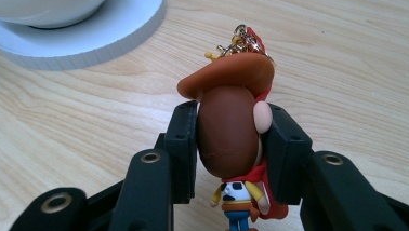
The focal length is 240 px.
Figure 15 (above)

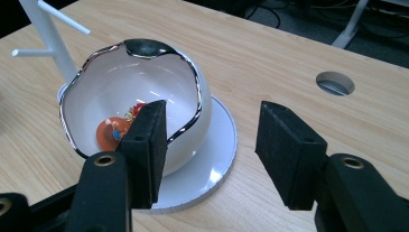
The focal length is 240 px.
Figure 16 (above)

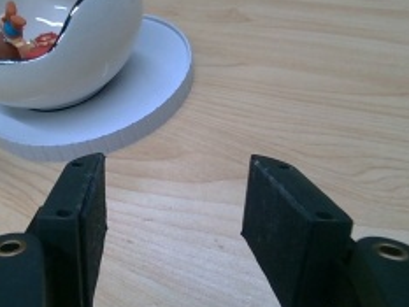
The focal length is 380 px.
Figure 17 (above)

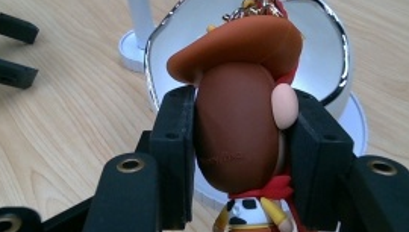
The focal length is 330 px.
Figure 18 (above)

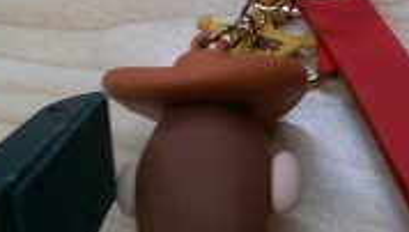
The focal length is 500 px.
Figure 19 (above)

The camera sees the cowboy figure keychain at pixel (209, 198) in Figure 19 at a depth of 86mm.
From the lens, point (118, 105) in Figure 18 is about 305mm away.
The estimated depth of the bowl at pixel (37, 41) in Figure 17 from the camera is 275mm.
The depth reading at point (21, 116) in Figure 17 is 253mm.
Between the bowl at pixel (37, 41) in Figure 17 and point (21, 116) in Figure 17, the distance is 63mm.
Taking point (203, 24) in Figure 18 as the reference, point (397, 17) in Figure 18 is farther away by 112mm.
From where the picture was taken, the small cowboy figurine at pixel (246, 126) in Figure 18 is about 88mm away.
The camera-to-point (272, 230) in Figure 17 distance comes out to 93mm.
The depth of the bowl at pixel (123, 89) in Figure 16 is 264mm.
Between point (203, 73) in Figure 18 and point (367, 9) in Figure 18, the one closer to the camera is point (203, 73) in Figure 18.
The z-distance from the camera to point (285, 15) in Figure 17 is 341mm.
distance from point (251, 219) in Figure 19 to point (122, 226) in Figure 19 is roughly 41mm
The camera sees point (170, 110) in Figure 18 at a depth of 90mm.
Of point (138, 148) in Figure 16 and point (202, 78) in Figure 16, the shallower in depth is point (138, 148) in Figure 16.
